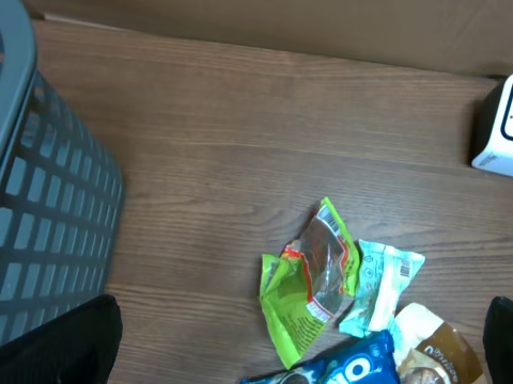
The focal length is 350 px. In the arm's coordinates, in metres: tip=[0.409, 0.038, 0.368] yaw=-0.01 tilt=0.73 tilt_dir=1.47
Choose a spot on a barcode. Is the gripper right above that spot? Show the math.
Barcode: pixel (405, 270)
Spot straight below the gripper: (275, 294)
Error right in the image ~ 0.166 m
Error up in the image ~ 0.031 m
Image right, in the arm's axes = (cos(yaw), sin(yaw)) = (cos(-0.01), sin(-0.01)) = (1.000, -0.010)
Image up, in the arm's axes = (-sin(yaw), cos(yaw)) = (0.010, 1.000)
Move = error right * image right + error up * image up = 0.166 * (1.000, -0.010) + 0.031 * (0.010, 1.000) = (0.166, 0.029) m
New position = tip + move = (0.409, 0.038) + (0.166, 0.029) = (0.575, 0.067) m
Distance to move = sqrt(0.166**2 + 0.029**2) = 0.169 m
Lined up (within 0.02 m)? 0.169 >= 0.02, so no
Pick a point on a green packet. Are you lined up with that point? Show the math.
Green packet: pixel (308, 276)
Spot straight below the gripper: (275, 294)
Error right in the image ~ 0.038 m
Error up in the image ~ 0.020 m
Image right, in the arm's axes = (cos(yaw), sin(yaw)) = (cos(-0.01), sin(-0.01)) = (1.000, -0.010)
Image up, in the arm's axes = (-sin(yaw), cos(yaw)) = (0.010, 1.000)
Move = error right * image right + error up * image up = 0.038 * (1.000, -0.010) + 0.020 * (0.010, 1.000) = (0.038, 0.020) m
New position = tip + move = (0.409, 0.038) + (0.038, 0.020) = (0.447, 0.058) m
Distance to move = sqrt(0.038**2 + 0.020**2) = 0.043 m
Lined up (within 0.02 m)? 0.043 >= 0.02, so no
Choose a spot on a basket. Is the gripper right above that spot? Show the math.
Basket: pixel (39, 181)
Spot straight below the gripper: (275, 294)
Error right in the image ~ -0.191 m
Error up in the image ~ 0.085 m
Image right, in the arm's axes = (cos(yaw), sin(yaw)) = (cos(-0.01), sin(-0.01)) = (1.000, -0.010)
Image up, in the arm's axes = (-sin(yaw), cos(yaw)) = (0.010, 1.000)
Move = error right * image right + error up * image up = -0.191 * (1.000, -0.010) + 0.085 * (0.010, 1.000) = (-0.190, 0.087) m
New position = tip + move = (0.409, 0.038) + (-0.190, 0.087) = (0.219, 0.125) m
Distance to move = sqrt((-0.190)**2 + 0.087**2) = 0.209 m
Lined up (within 0.02 m)? 0.209 >= 0.02, so no
